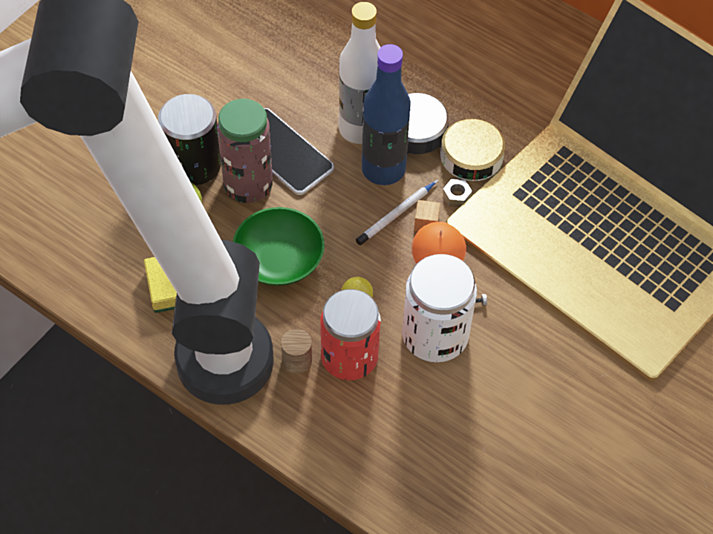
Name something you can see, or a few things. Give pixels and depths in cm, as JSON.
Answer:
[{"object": "cylinder", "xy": [296, 351], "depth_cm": 165.0}, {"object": "phone", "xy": [295, 157], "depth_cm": 185.1}]

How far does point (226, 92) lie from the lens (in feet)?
6.297

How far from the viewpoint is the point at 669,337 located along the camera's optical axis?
5.606 feet

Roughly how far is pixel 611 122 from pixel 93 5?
85.3cm

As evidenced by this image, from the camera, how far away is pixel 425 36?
1.980m

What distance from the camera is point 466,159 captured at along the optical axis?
1.821 meters

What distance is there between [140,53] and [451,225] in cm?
53.8

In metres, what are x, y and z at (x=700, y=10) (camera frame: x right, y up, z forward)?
(0.467, 0.349, 1.865)

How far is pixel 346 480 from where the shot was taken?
1.613 m

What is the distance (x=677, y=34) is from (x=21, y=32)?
91.8 cm

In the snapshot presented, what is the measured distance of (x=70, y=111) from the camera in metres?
1.202

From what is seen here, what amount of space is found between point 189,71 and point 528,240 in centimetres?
54.1

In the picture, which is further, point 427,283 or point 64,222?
point 64,222

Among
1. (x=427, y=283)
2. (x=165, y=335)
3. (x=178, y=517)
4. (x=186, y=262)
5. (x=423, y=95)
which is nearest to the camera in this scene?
(x=186, y=262)

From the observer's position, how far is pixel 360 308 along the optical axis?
1.610 meters

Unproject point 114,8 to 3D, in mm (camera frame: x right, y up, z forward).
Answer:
(-212, 227, 1208)

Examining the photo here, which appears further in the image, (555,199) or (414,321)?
(555,199)

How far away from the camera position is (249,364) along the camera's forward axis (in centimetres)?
165.3
